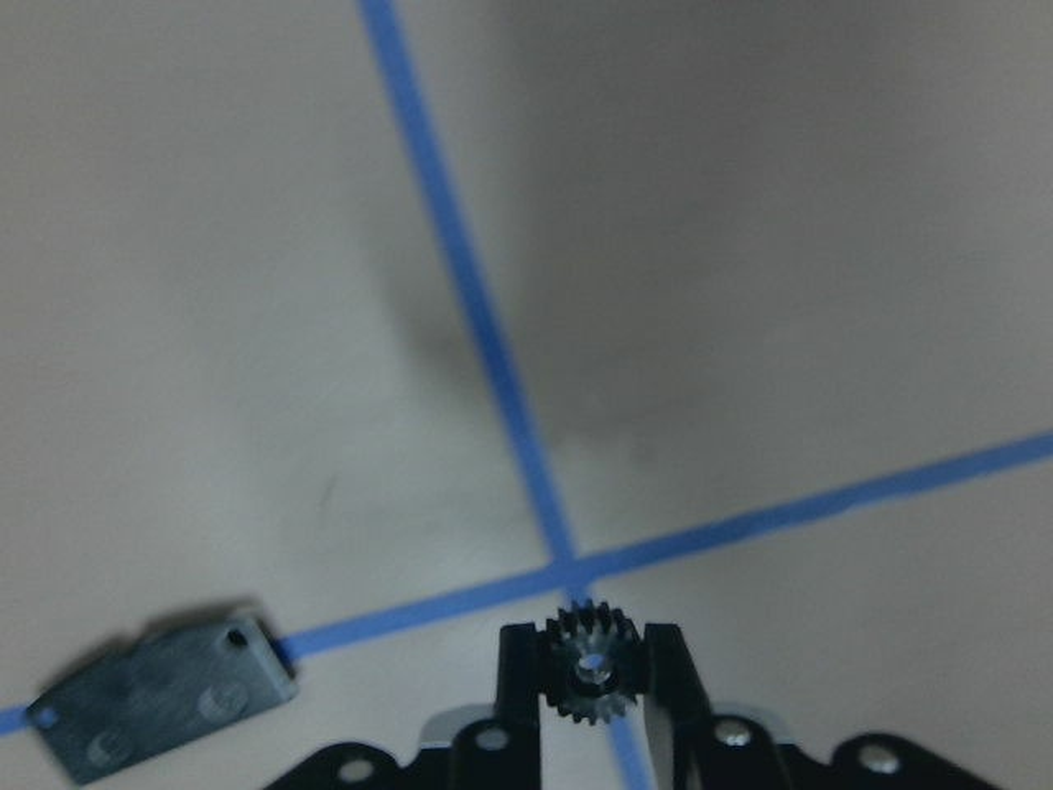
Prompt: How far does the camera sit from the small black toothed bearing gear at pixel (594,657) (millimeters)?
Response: 146

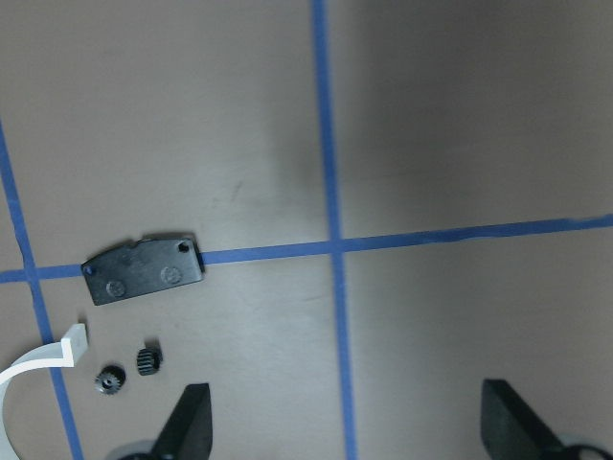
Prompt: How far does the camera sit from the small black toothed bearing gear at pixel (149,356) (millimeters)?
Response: 349

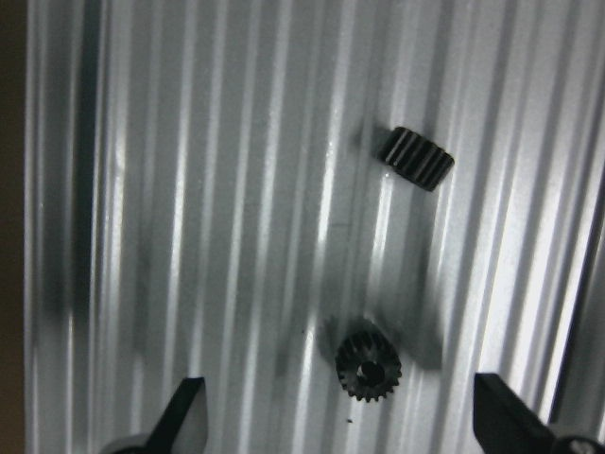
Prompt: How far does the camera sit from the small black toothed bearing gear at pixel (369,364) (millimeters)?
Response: 149

